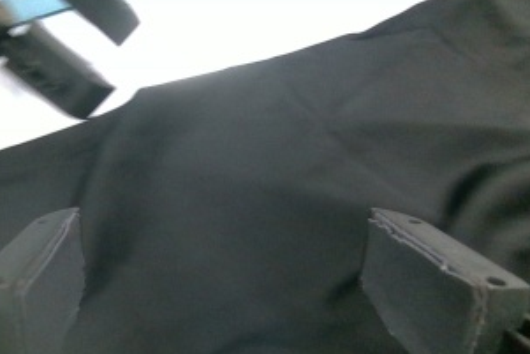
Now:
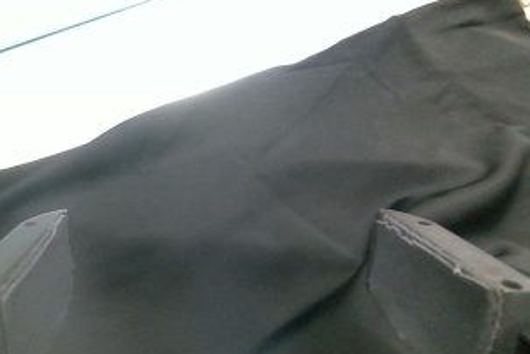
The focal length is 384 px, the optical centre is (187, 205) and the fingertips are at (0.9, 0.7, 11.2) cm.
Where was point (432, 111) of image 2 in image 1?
[515, 78]
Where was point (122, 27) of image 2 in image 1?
out of view
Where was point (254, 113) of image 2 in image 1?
[322, 76]
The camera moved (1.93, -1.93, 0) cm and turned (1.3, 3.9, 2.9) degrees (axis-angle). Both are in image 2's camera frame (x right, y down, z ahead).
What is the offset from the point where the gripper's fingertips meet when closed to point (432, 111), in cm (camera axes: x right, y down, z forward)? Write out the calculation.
Same point in image 1: (515, 78)
Lens distortion: small
With the camera's turn undone = (515, 78) rotated by (-1.3, -3.9, -2.9) degrees = (464, 79)
Disparity in x = 464 - 432 = 32 px
Pixels from centre = 464 - 187 = 277 px
Depth = (focal length · move right - pixels from centre · move ahead) / disparity = (384 · 1.93 - 277 · 0) / 32 = (741.12 - 0) / 32 = 741.12 / 32 = 23.2 cm
Right of the camera = (x - centre x) · depth / focal length = (432 - 187) · 23.2 / 384 = 14.8 cm
Down from the camera = (y - centre y) · depth / focal length = (111 - 205) · 23.2 / 384 = -5.7 cm
Offset = (right, down, depth) - fingertips = (14.8, -5.7, 23.2) - (0.9, 0.7, 11.2) = (13.9, -6.4, 12.0) cm
Between the fingers? no
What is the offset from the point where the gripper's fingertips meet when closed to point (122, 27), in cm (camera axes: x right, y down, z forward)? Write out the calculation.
Same point in image 1: out of view, so can't triangulate
Estimated depth ≈ 29.5 cm
Right of the camera ≈ -5.1 cm
Down from the camera ≈ -13.8 cm
Offset = (right, down, depth) - fingertips = (-5.1, -13.8, 29.5) - (0.9, 0.7, 11.2) = (-6.0, -14.5, 18.3) cm
Between the fingers? no
